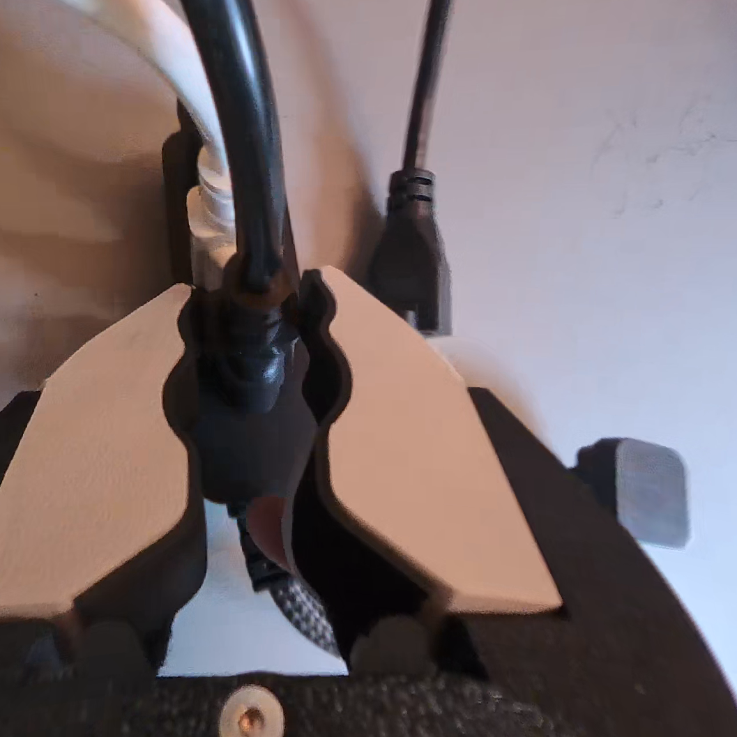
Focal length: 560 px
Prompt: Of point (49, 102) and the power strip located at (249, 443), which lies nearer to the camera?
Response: The power strip located at (249, 443)

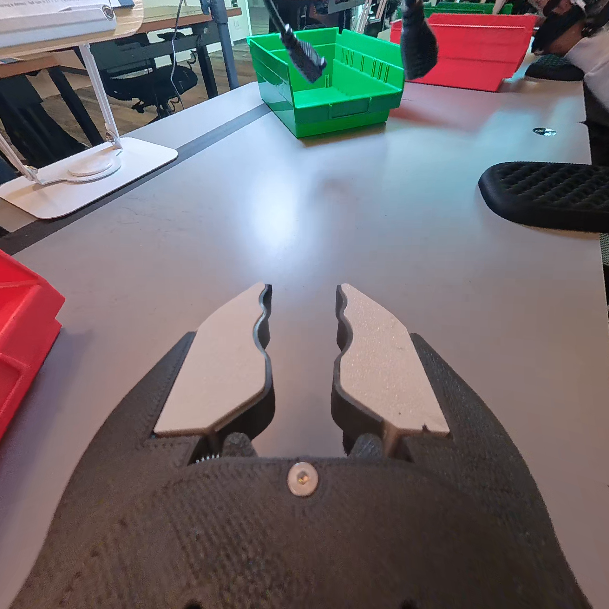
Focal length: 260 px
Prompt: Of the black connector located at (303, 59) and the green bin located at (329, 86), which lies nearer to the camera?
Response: The black connector

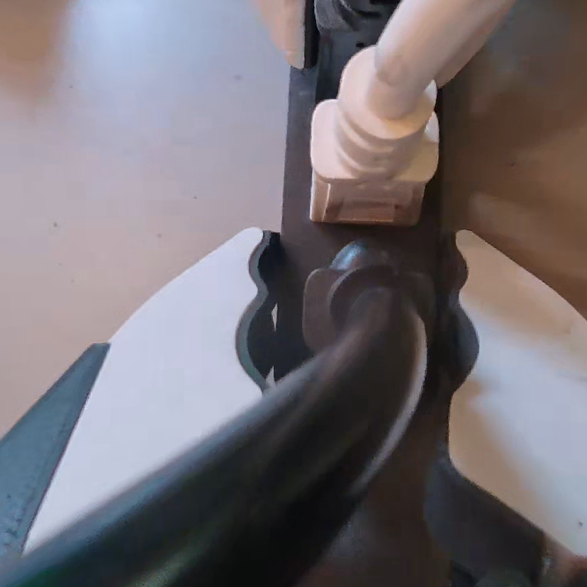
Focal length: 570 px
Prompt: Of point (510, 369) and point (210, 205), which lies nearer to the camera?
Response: Point (510, 369)

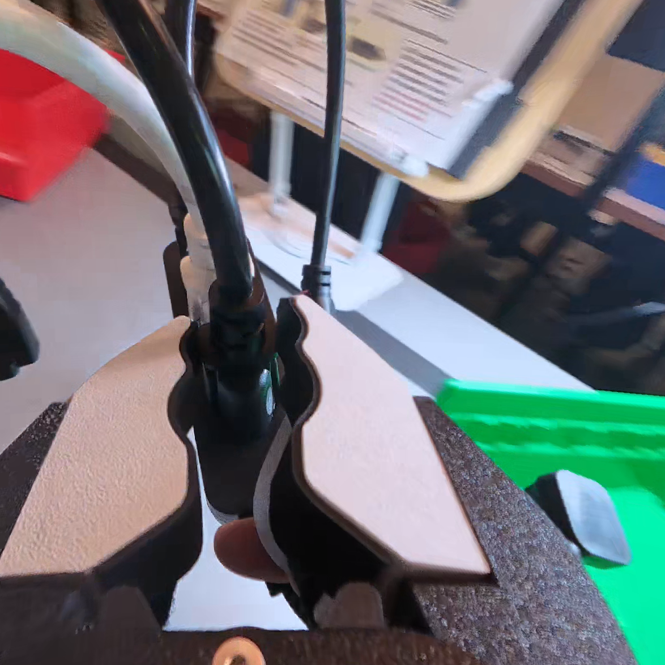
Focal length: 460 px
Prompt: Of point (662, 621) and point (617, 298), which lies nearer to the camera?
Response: Point (662, 621)

